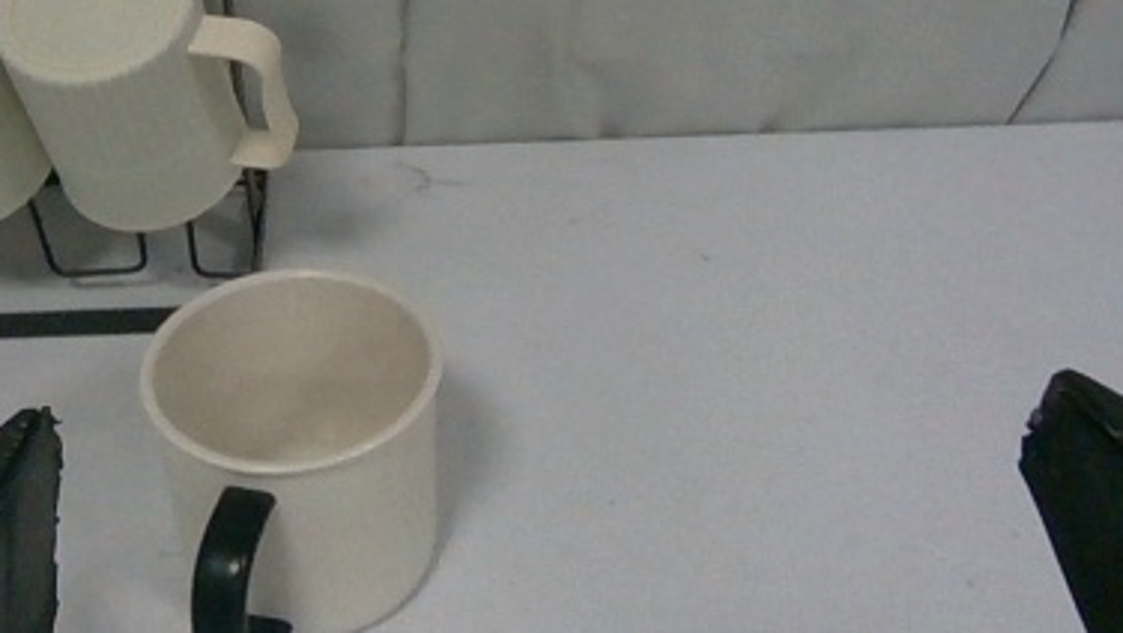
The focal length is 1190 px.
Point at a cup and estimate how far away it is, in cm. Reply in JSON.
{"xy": [288, 386], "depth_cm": 43.0}
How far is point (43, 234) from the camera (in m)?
0.52
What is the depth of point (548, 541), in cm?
41.2
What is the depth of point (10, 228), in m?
0.56
